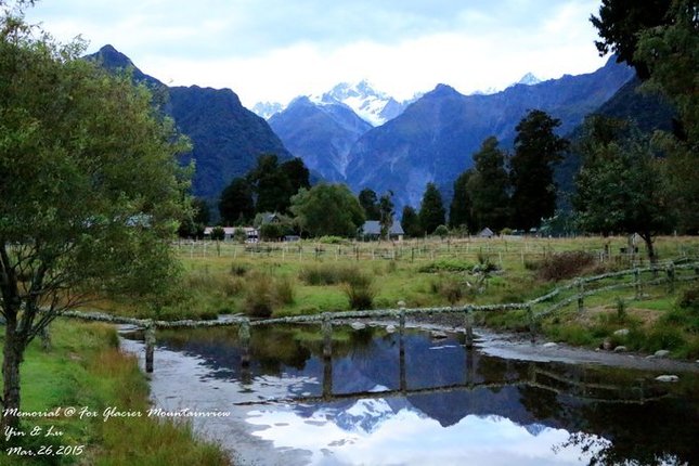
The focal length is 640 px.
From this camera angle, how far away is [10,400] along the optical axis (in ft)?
34.5

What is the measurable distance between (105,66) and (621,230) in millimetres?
29893

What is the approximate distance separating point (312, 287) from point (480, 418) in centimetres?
2286

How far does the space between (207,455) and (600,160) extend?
33.2 m

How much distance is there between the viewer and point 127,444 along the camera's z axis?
38.7ft

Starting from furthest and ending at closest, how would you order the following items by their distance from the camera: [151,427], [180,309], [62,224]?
1. [180,309]
2. [151,427]
3. [62,224]

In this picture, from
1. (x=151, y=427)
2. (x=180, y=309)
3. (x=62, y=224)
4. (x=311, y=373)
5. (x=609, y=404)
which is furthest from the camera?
(x=180, y=309)

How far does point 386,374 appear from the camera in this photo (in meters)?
21.6

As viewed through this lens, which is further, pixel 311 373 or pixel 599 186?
pixel 599 186

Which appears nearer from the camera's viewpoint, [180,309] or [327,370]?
[327,370]

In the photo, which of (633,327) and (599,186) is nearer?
(633,327)

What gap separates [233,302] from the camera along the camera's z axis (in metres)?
36.3

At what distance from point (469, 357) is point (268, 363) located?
7.46 meters

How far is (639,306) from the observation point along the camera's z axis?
25.7 m

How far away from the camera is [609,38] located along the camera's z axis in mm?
33406

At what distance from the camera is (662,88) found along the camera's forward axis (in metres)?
19.6

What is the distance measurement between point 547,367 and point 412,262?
1123 inches

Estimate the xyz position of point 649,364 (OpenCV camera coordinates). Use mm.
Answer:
(9717, 4262, 20578)

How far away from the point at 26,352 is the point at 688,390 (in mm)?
18622

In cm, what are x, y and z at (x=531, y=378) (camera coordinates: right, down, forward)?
(575, 460, 2008)

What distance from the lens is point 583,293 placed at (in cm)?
2777

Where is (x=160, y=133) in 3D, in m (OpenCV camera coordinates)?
(-3.58, -1.89, 12.09)

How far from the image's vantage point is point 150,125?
1111 centimetres
